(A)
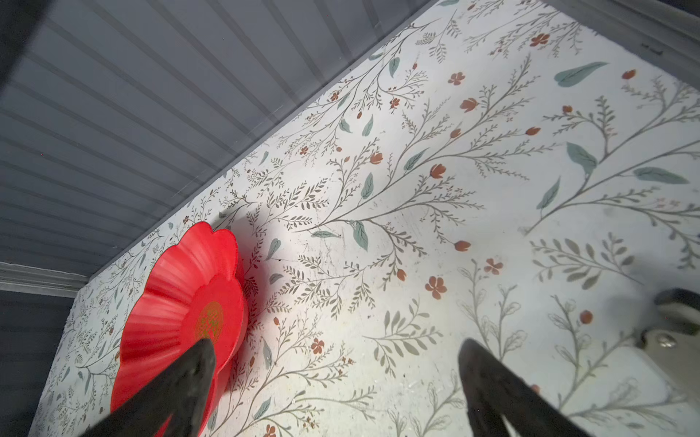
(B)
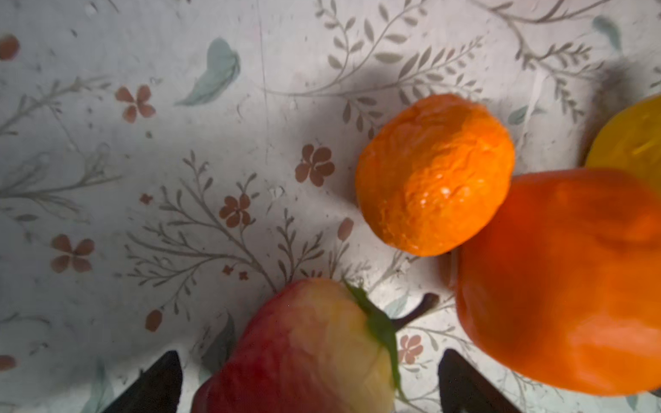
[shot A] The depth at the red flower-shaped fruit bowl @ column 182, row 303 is 38.0 centimetres.
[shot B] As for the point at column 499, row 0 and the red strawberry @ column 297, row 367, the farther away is the point at column 499, row 0.
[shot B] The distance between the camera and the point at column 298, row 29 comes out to 11.0 centimetres.
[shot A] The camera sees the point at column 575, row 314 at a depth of 15.7 centimetres.
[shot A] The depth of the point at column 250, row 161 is 44.0 centimetres.
